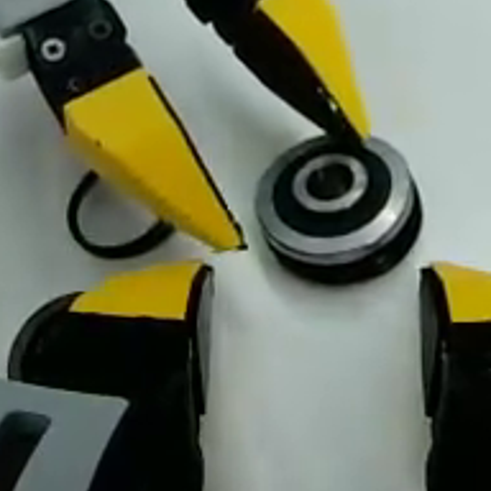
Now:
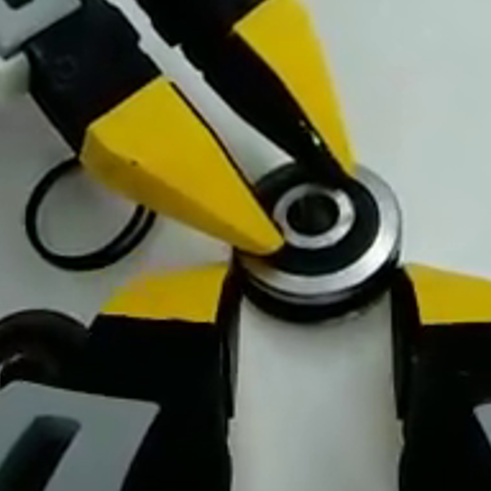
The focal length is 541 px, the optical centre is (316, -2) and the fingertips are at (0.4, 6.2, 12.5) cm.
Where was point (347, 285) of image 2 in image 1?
[361, 244]
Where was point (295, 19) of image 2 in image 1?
out of view
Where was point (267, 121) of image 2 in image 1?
[290, 91]
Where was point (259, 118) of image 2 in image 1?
[283, 89]
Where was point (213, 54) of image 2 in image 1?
[240, 30]
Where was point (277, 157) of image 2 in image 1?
[306, 128]
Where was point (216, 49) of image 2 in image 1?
[242, 25]
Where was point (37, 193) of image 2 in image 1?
[79, 190]
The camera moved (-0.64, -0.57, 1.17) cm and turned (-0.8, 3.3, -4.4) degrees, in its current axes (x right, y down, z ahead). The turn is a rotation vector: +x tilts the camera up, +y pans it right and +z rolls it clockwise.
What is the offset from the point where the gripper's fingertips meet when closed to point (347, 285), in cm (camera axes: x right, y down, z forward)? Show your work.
In image 1: (361, 244)
Lens distortion: too large to triangulate
Estimated depth: about 10.8 cm
Right of the camera: about 0.7 cm
Down from the camera: about 6.4 cm
From the fingertips = (right, down, depth) - fingertips = (0.7, 6.4, 10.8) - (0.4, 6.2, 12.5) = (0.3, 0.2, -1.7) cm
Between the fingers? yes
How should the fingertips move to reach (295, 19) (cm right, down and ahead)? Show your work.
In image 1: out of view, so can't triangulate
Estimated depth: about 13.1 cm
Right of the camera = (x - centre x) * depth / focal length = (295 - 316) * 13.1 / 541 = -0.5 cm
Down from the camera = (y - centre y) * depth / focal length = (19 - (-2)) * 13.1 / 541 = 0.5 cm
From the fingertips = (right, down, depth) - fingertips = (-0.5, 0.5, 13.1) - (0.4, 6.2, 12.5) = (-0.9, -5.7, 0.6) cm
Between the fingers? no
